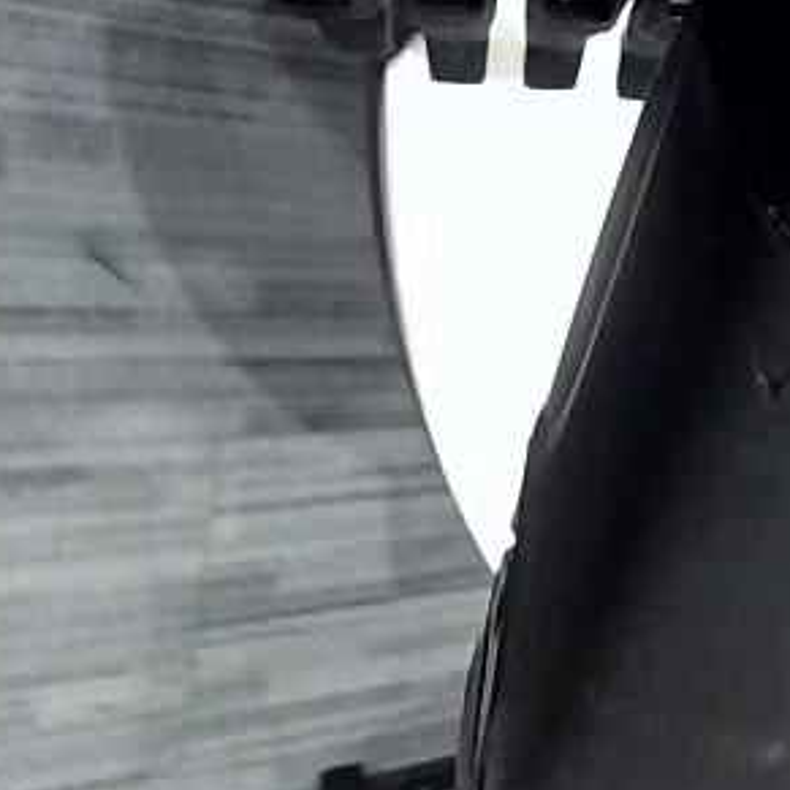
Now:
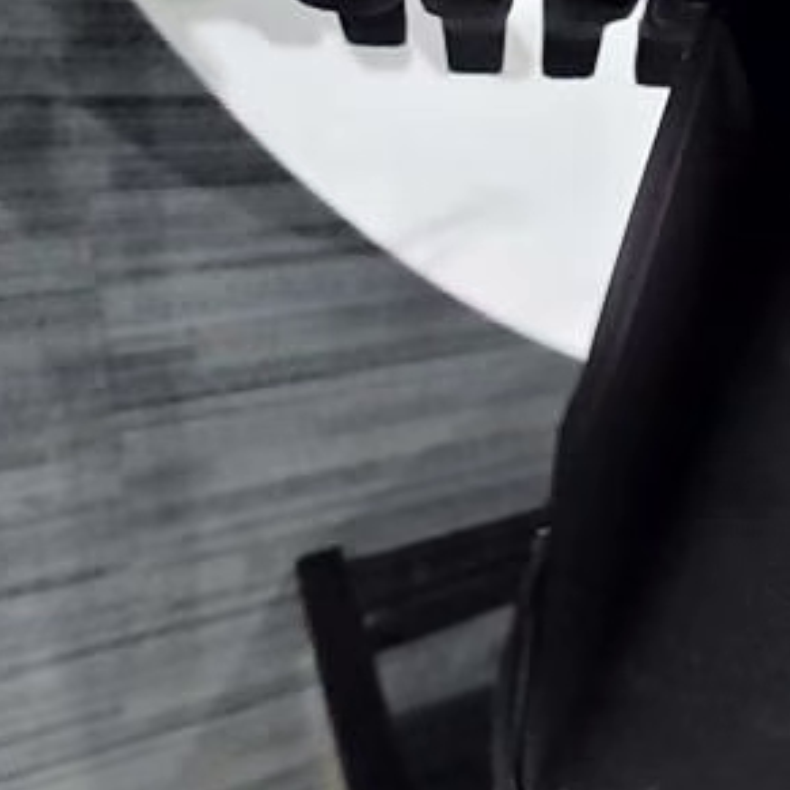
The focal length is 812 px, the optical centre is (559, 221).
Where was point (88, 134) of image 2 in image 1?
[234, 388]
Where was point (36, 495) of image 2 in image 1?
[110, 702]
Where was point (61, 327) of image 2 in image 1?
[168, 552]
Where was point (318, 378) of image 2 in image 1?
[377, 605]
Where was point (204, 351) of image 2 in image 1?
[285, 577]
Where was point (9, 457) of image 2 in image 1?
[95, 667]
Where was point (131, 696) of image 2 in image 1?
out of view
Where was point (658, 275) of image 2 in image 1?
on the gripper
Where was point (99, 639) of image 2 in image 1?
out of view
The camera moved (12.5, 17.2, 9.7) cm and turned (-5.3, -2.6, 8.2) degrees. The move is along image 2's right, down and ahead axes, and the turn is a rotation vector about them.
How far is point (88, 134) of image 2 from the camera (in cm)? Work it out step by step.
Same point in image 1: (234, 388)
Lens distortion: small
Corrected for the turn = (234, 388) rotated by (5.3, 2.6, -8.2) degrees = (302, 349)
Parallax in y = 349 - 134 = 215 px
Pixels from centre = 349 - 221 = 128 px
Depth = (focal length × move down - pixels from centre × move ahead) / parallax = (812 × 17.2 - 128 × 9.7) / 215 = (13966.4 - 1241.6) / 215 = 12724.8 / 215 = 59.2 cm
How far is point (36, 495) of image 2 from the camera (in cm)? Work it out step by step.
Same point in image 1: (110, 702)
Lens distortion: small
Corrected for the turn = (110, 702) rotated by (5.3, 2.6, -8.2) degrees = (240, 648)
Parallax in x = 240 - 36 = 204 px
Pixels from centre = 240 - 559 = -319 px
Depth = (focal length × move right - pixels from centre × move ahead) / parallax = (812 × 12.5 - (-319) × 9.7) / 204 = (10150 - (-3094.3)) / 204 = 13244.3 / 204 = 64.9 cm
